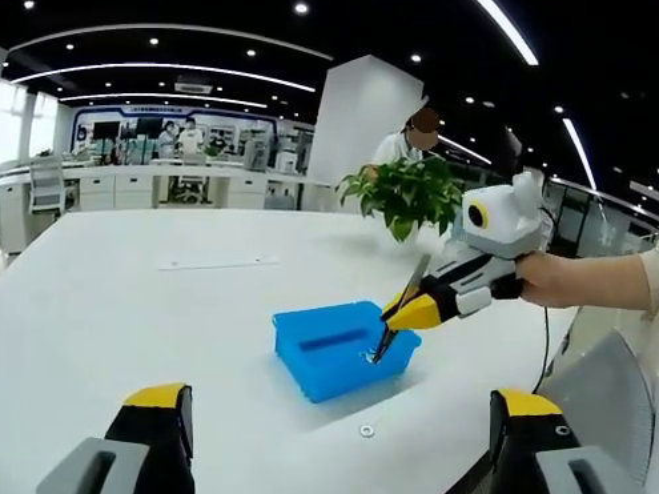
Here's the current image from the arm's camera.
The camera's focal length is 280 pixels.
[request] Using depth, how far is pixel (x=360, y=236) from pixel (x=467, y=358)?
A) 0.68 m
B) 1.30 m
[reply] A
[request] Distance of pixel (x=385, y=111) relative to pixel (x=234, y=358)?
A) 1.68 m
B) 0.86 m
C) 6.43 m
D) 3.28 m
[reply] D
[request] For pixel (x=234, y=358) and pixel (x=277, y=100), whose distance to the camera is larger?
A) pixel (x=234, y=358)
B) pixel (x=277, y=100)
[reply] B
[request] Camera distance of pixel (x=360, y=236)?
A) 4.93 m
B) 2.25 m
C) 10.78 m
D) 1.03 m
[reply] D
